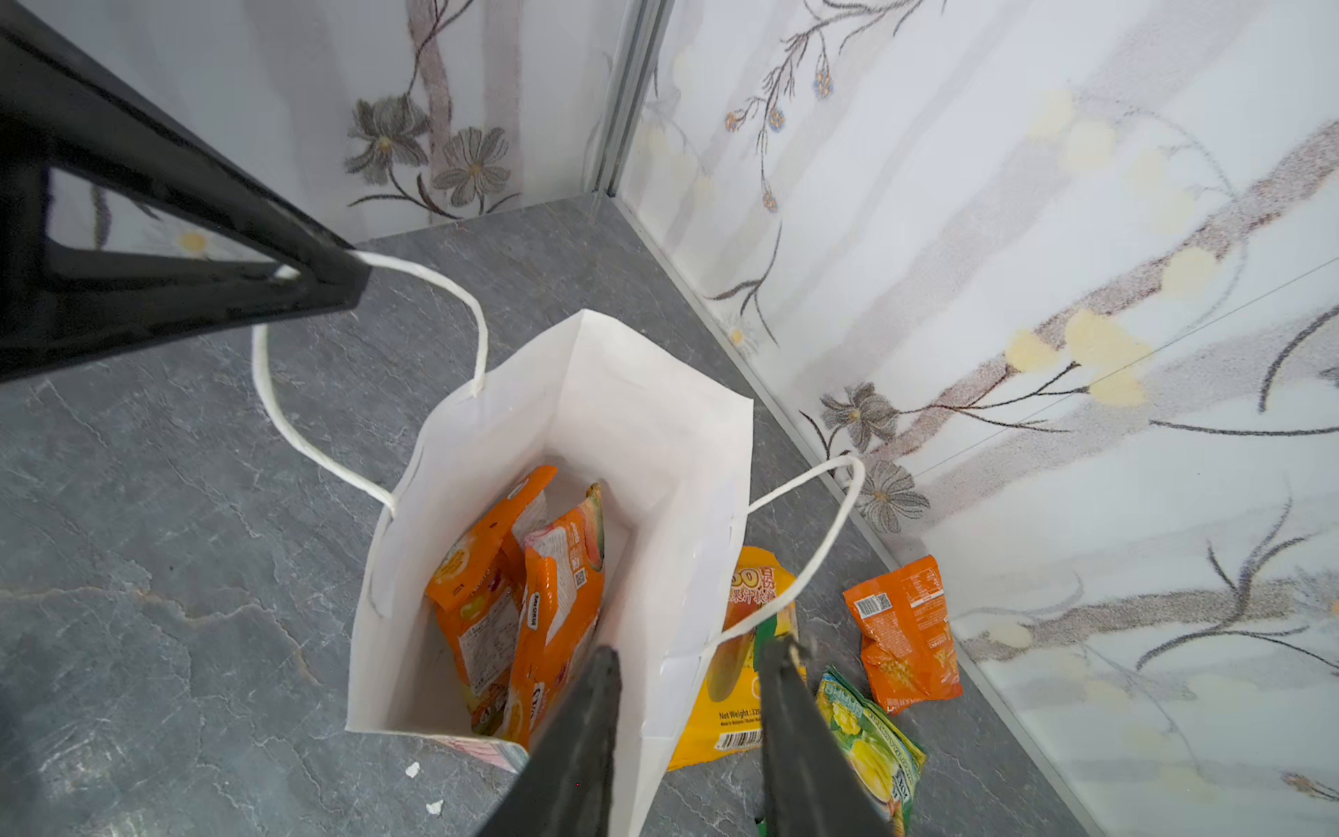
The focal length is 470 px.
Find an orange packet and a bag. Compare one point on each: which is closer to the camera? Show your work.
Orange packet: at (899, 608), depth ≈ 53.6 cm
Bag: at (593, 405), depth ≈ 30.6 cm
Compare the depths: 30.6 < 53.6
Answer: bag
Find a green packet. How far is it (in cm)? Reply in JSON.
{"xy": [886, 757], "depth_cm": 46.1}
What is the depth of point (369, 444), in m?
0.437
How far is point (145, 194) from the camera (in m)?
0.096
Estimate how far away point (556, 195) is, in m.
0.695
